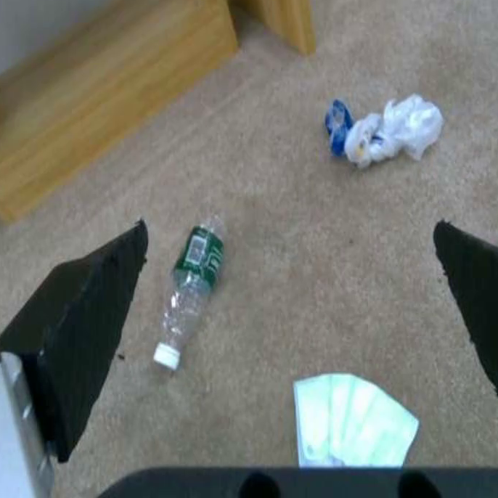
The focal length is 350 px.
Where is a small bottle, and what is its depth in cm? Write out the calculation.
Pixel: (192, 288)
Endpoints: (172, 289), (205, 304)
Size in pixels = √((205 - 172)² + (304 - 289)²) = 36 px
Physical size ≈ 4.4 cm
Distance from the camera = focal length × physical size / size in pixels = 350 × 4.4 / 36 = 42.8 cm
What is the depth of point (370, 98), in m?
0.589
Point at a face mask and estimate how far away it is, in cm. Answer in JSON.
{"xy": [351, 419], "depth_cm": 34.4}
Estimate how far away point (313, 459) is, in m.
0.337
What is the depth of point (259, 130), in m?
0.631
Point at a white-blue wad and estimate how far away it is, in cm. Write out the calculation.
Pixel: (387, 129)
Endpoints: (329, 135), (442, 127)
Size in pixels = √((442 - 329)² + (135 - 127)²) = 113 px
Physical size ≈ 15.3 cm
Distance from the camera = focal length × physical size / size in pixels = 350 × 15.3 / 113 = 47.4 cm
